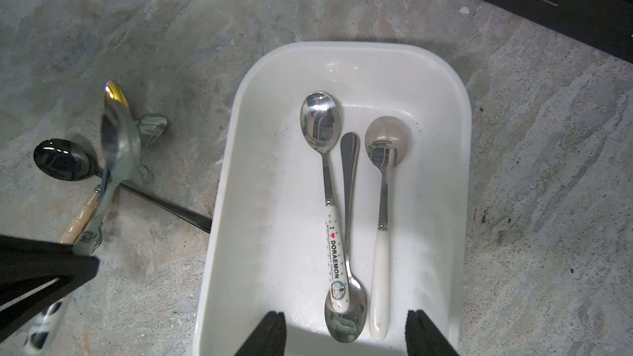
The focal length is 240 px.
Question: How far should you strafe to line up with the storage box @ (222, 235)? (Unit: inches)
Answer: left by 3.3 inches

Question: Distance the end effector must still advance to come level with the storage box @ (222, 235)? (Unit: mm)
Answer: approximately 74 millimetres

